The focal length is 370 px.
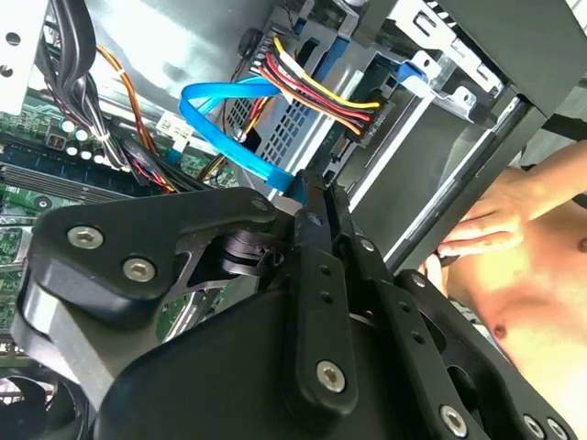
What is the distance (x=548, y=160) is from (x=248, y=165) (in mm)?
587

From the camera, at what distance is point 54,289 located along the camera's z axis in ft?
0.213

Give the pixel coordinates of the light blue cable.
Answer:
[221,91]

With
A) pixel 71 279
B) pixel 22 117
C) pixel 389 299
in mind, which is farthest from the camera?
pixel 22 117

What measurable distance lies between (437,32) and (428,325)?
115 mm

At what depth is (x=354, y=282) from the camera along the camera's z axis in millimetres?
110

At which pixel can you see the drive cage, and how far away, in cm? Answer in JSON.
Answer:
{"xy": [298, 120], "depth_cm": 20.1}

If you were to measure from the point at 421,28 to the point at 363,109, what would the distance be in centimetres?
3.9

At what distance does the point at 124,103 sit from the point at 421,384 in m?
0.273

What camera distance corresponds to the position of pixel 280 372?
0.067 m

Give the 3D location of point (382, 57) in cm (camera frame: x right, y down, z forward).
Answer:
(4.2, -7.5, 16.7)

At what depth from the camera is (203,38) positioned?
10.54 inches

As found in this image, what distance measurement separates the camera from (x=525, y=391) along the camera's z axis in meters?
0.086

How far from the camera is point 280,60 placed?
0.158m

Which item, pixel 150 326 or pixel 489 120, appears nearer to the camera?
pixel 150 326

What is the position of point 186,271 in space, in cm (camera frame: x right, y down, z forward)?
(-2.8, 1.4, 9.5)

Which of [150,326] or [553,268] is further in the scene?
[553,268]

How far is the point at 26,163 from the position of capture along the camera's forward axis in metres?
0.236

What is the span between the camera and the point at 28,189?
26.3 cm
